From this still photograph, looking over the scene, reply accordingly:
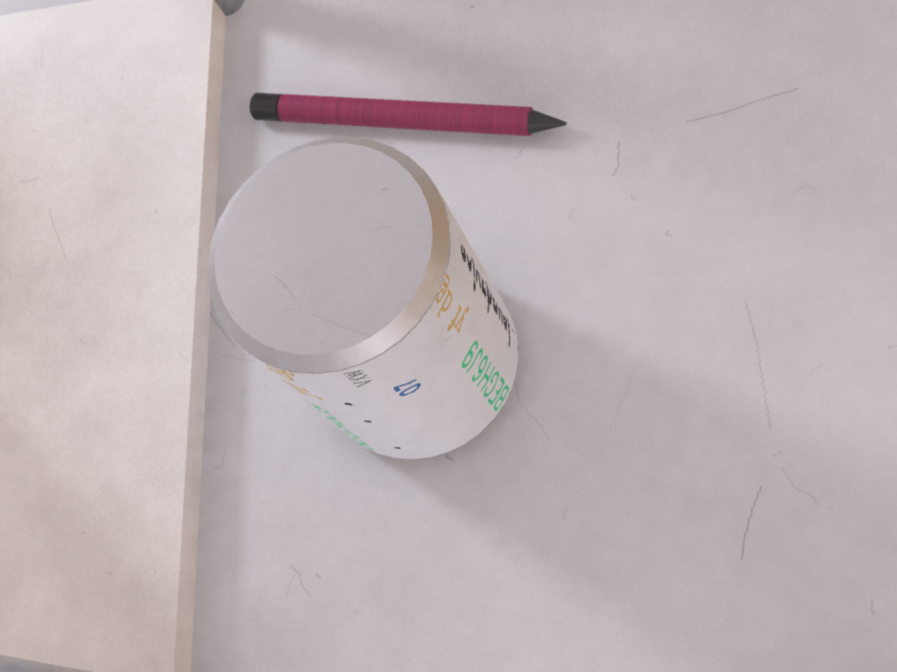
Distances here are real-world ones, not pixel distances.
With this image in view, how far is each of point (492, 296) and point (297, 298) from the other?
80 mm

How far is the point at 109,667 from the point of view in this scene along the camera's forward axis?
45.3cm

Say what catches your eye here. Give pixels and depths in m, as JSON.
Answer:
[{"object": "can", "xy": [364, 297], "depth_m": 0.367}]

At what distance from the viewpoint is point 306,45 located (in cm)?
53.5

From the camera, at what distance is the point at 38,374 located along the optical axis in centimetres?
49.9

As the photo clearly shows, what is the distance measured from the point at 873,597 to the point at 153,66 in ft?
1.118

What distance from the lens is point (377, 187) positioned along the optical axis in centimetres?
37.8

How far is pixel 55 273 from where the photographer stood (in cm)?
51.2

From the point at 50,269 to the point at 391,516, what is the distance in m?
0.171

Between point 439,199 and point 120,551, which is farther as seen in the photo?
point 120,551

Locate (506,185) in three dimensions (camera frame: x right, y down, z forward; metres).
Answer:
(0.022, -0.057, 0.492)

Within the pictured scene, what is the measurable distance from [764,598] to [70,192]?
30.7 centimetres

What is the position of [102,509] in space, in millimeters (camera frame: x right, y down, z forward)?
(-125, 63, 473)

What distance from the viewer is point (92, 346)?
19.56 inches

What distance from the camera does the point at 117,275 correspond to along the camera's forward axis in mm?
505

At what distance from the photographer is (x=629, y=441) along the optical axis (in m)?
0.449

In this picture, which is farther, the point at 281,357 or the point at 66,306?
the point at 66,306

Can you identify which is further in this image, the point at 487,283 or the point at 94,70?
the point at 94,70
